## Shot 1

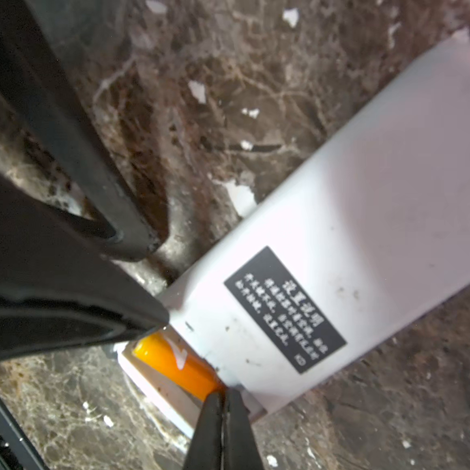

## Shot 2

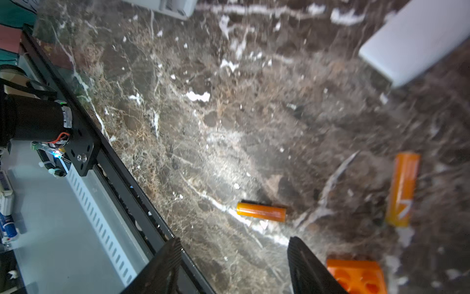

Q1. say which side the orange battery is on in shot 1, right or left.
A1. left

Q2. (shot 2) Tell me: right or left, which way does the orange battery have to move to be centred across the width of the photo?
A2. left

